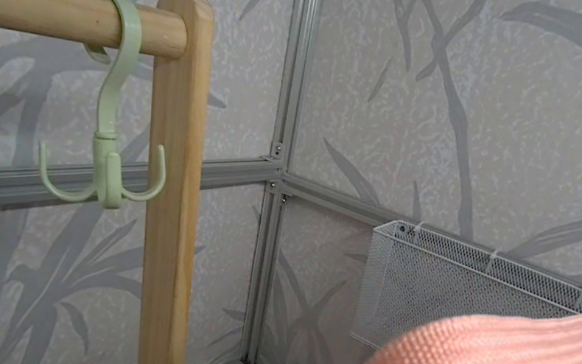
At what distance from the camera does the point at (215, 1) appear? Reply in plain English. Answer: 784mm.
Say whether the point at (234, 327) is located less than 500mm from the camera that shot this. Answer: No.
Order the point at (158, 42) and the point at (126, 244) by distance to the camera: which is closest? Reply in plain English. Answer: The point at (158, 42) is the nearer one.
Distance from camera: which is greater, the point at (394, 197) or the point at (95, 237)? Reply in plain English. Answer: The point at (394, 197) is deeper.
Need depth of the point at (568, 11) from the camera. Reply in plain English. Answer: It's roughly 692mm from the lens.
